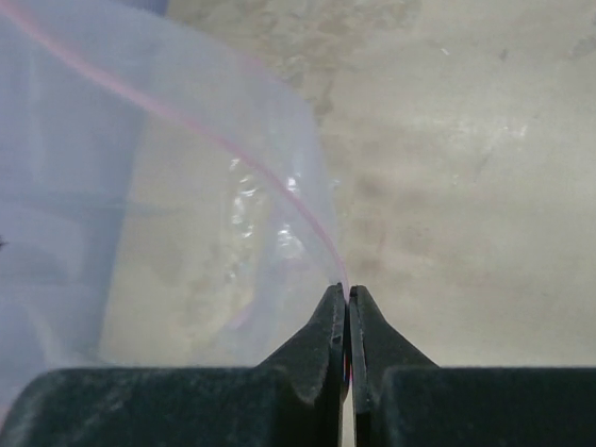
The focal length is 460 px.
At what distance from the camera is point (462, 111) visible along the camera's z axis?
1.255ft

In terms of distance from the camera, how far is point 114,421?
1.33 inches

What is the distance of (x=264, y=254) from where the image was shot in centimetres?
49.3

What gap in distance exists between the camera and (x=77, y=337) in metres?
0.62

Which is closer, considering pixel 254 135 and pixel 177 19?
pixel 254 135

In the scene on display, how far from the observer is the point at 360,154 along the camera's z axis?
438mm

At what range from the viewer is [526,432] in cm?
3.0

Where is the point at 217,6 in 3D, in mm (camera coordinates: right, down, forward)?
(-100, -274, 598)

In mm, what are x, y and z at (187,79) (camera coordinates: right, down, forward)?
(-134, -179, 592)

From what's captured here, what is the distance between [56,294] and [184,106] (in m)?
0.28

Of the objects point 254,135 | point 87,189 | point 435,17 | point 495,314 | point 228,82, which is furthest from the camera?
point 87,189

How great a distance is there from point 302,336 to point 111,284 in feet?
1.90

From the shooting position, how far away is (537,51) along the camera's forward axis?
0.35m

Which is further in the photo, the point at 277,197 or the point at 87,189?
the point at 87,189

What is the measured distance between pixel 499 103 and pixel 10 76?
530 millimetres

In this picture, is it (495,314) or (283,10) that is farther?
(283,10)

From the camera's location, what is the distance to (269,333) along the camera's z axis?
474 millimetres

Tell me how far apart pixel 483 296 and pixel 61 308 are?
51.5cm

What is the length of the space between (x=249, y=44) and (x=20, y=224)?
33.7cm

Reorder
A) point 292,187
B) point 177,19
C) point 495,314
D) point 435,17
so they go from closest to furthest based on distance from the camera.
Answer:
point 495,314 → point 435,17 → point 292,187 → point 177,19

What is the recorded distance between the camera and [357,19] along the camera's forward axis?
465mm

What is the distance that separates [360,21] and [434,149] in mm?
165

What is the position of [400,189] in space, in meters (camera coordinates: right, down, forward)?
(0.093, -0.030, 0.407)
